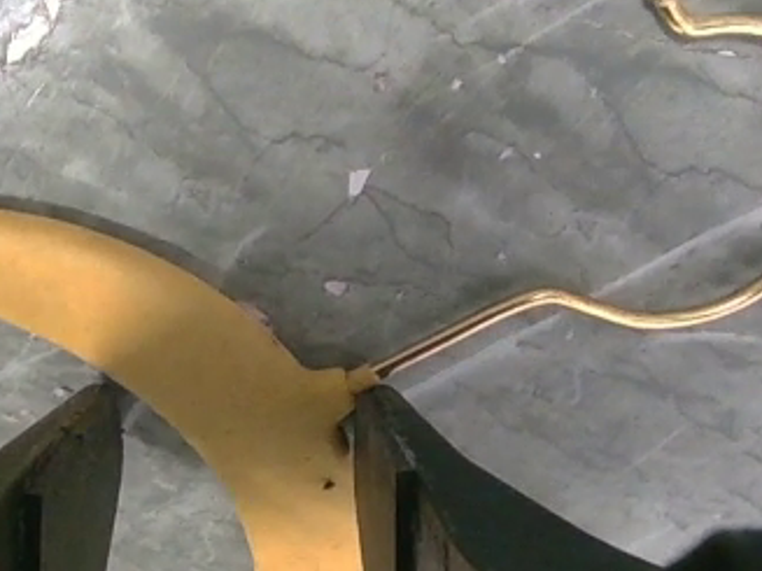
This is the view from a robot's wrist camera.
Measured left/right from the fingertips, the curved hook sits 5.3 cm to the right.
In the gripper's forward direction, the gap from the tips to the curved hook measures 2.0 cm.
